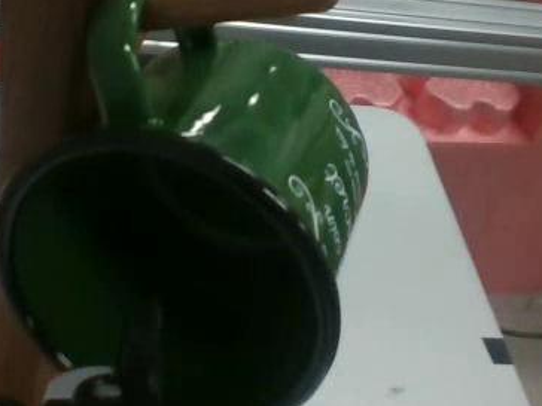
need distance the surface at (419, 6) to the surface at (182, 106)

Approximately 72.4 centimeters

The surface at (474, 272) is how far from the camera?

Approximately 58.9 centimeters

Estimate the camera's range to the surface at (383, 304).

Approximately 55.4 centimeters

